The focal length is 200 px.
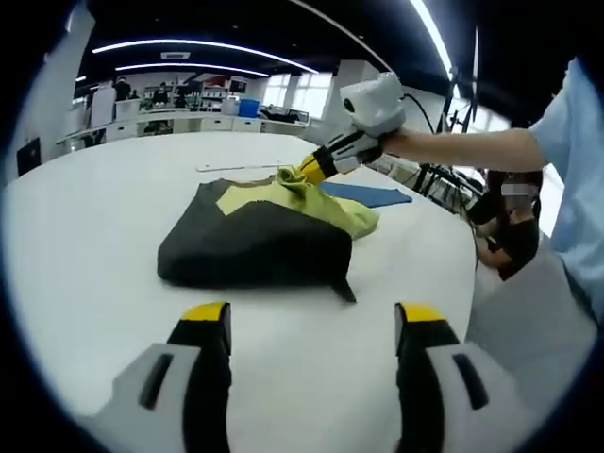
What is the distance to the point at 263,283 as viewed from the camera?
193mm

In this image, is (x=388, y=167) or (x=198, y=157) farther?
(x=388, y=167)

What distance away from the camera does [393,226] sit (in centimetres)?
38.7

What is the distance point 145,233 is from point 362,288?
286 mm

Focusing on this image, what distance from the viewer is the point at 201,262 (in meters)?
0.163

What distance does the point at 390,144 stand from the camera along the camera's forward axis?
23.6cm

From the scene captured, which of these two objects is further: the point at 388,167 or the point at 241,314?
the point at 388,167

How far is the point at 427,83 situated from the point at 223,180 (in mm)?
5209

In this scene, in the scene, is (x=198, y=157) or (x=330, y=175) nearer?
(x=330, y=175)

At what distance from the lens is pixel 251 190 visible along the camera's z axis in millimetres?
344

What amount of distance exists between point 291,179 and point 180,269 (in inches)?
7.13

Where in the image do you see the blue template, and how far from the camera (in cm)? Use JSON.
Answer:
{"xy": [366, 193], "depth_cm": 52.3}

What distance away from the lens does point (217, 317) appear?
0.087 m

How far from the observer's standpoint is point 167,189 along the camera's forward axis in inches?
11.80

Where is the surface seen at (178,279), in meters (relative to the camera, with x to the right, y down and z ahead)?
(-0.130, 0.057, 0.159)

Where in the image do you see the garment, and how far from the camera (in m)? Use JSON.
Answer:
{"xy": [255, 241], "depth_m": 0.185}

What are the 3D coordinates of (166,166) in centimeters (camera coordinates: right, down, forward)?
(-35.9, -13.7, 38.5)

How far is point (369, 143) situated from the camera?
240 millimetres

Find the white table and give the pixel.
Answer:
[85, 208]

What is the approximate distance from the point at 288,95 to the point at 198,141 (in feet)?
20.860
